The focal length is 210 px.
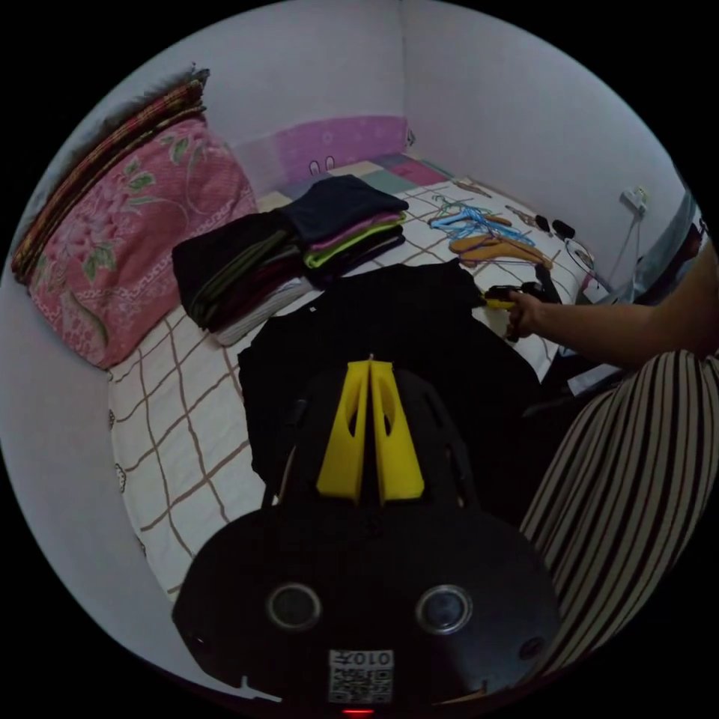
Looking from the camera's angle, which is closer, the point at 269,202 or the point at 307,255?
the point at 307,255

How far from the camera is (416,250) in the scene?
77.7cm

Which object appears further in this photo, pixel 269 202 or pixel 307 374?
pixel 269 202

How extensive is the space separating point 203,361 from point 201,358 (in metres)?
0.021

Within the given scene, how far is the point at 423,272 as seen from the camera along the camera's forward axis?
70.2cm

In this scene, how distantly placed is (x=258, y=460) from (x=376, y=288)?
62.8cm

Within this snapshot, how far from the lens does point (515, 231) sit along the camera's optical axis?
33.61 inches

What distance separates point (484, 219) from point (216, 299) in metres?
1.277

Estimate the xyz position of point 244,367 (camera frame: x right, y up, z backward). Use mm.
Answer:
(-362, -1, -583)

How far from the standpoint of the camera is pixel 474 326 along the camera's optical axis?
1.938 ft

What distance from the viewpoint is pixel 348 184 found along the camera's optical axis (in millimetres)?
598

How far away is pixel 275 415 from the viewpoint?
515mm

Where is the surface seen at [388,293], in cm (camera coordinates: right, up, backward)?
(8.2, 23.8, -65.9)

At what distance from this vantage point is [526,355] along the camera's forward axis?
56.8cm

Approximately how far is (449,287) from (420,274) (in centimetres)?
11.6

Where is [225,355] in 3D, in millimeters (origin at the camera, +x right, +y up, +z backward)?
(-464, 39, -617)

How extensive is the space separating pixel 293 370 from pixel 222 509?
0.446 meters

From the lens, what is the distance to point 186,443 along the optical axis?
19.39 inches

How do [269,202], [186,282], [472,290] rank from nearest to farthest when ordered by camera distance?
[186,282] → [472,290] → [269,202]

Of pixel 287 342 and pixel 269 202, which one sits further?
pixel 269 202

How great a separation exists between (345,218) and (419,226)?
1.646 feet

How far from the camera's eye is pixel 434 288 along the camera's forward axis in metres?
0.659

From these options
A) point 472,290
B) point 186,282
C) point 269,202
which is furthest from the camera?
point 269,202
